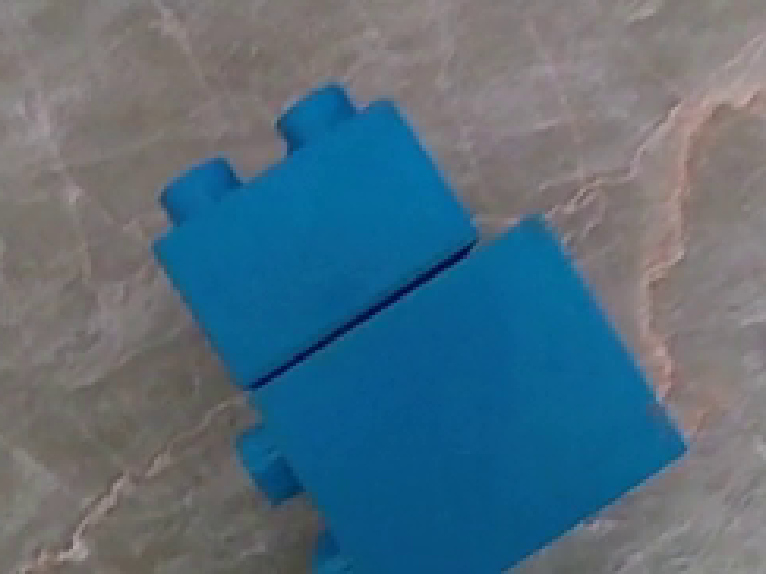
If the robot picked up the blue lego at x=461, y=411, would it need to carry it left or right to reach the small blue brick at x=288, y=257?
left

Would the small blue brick at x=288, y=257 turn out narrow enough for fingers spreading to 0.91 centimeters? Answer yes or no.
no

The blue lego at x=461, y=411 doesn't move. Which direction in the frame, up or down, does the small blue brick at x=288, y=257 have to travel to reach it?
down

